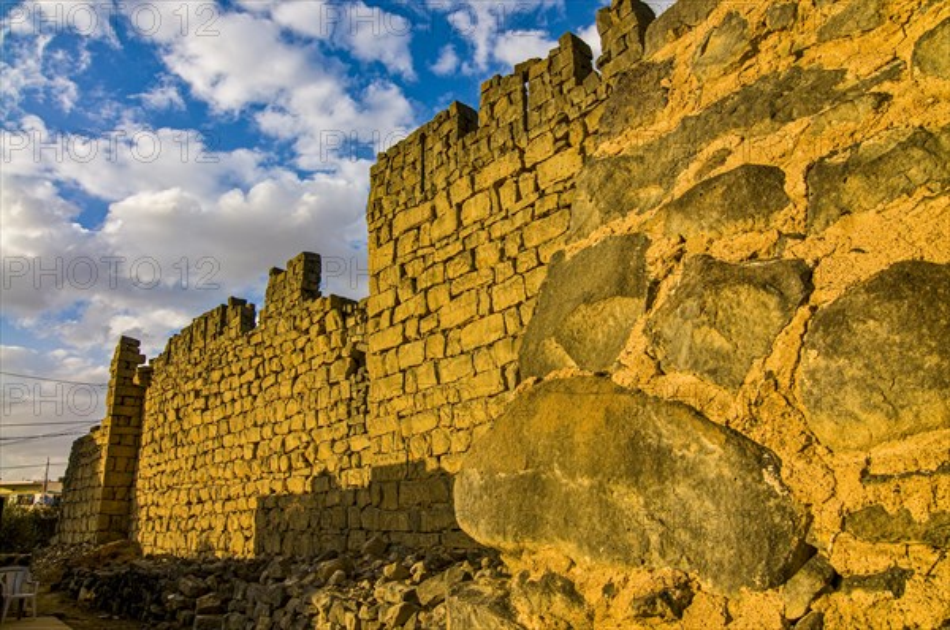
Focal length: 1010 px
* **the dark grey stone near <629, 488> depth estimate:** 1467 millimeters
